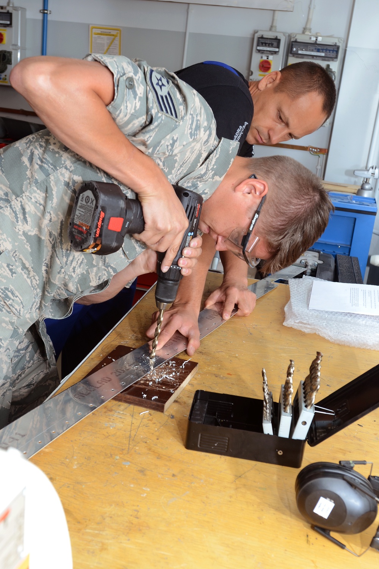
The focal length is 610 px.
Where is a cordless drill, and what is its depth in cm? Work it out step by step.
Position in the image: (122, 219)
Opposite edges: (78, 190), (180, 277)
Span in pixels = sqrt((180 - 78)**2 + (277 - 190)**2) = 134 px
True span ~ 18.5 cm
Depth = focal length * true span / span in pixels = 610 * 18.5 / 134 = 84.2 cm
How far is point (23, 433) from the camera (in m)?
0.762
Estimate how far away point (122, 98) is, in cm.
77.5
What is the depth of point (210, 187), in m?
0.984
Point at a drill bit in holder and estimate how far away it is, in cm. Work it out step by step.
Position in the image: (306, 400)
Opposite edges: (297, 438), (317, 351)
Span in pixels = sqrt((317 - 297)**2 + (438 - 351)**2) = 89 px
True span ~ 11.0 cm
Depth = focal length * true span / span in pixels = 610 * 11.0 / 89 = 75.4 cm
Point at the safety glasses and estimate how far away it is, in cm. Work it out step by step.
Position in the image: (245, 239)
Opposite edges: (241, 258), (254, 174)
Span in pixels = sqrt((254 - 241)**2 + (258 - 174)**2) = 85 px
True span ~ 14.5 cm
Depth = focal length * true span / span in pixels = 610 * 14.5 / 85 = 104.1 cm
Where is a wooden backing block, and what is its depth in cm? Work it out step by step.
Position in the image: (154, 381)
Opposite edges: (88, 374), (188, 382)
Span in pixels = sqrt((188 - 88)**2 + (382 - 374)**2) = 100 px
True span ~ 14.6 cm
Depth = focal length * true span / span in pixels = 610 * 14.6 / 100 = 89.1 cm
